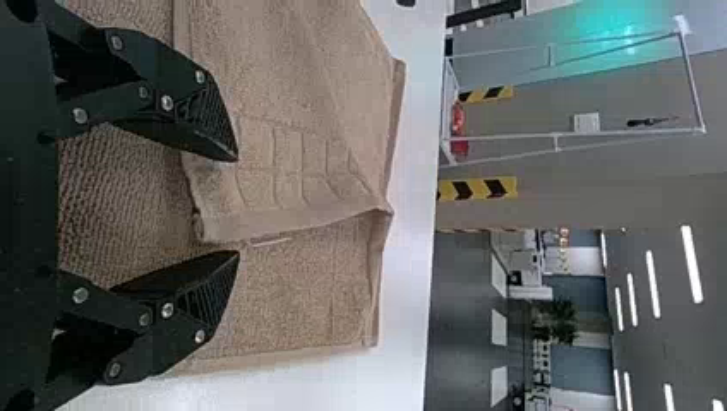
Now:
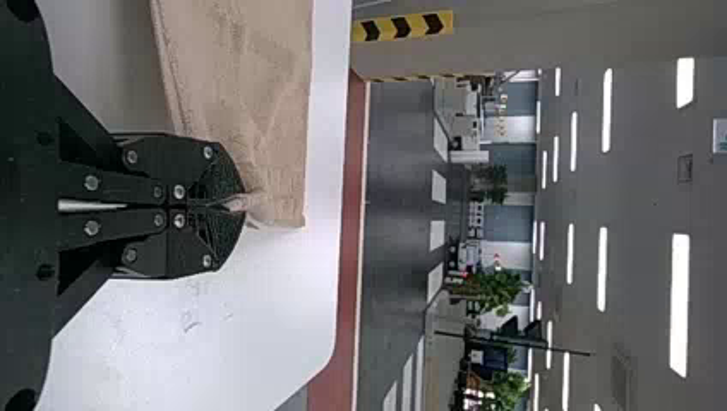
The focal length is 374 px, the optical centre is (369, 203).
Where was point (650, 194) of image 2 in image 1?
out of view
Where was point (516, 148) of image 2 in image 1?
[581, 280]
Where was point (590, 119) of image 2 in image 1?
[670, 262]
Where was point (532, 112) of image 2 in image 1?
[596, 243]
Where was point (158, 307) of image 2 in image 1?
out of view
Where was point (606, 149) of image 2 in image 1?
[698, 300]
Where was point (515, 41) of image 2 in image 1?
[584, 205]
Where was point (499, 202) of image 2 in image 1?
[568, 343]
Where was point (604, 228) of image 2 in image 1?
[717, 401]
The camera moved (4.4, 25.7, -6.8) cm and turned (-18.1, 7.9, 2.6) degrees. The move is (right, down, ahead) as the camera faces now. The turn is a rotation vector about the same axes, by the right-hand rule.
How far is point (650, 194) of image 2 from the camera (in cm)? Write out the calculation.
Same point in image 1: out of view, so can't triangulate
Depth by eye ≈ 401.1 cm
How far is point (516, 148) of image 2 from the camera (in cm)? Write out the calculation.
Same point in image 1: (581, 280)
Lens distortion: small
Without the rotation = (581, 280) rotated by (18.1, -7.9, -2.6) degrees = (516, 152)
Parallax in y = 152 - 148 = 4 px, too small to triangulate
Depth by eye ≈ 1221.1 cm
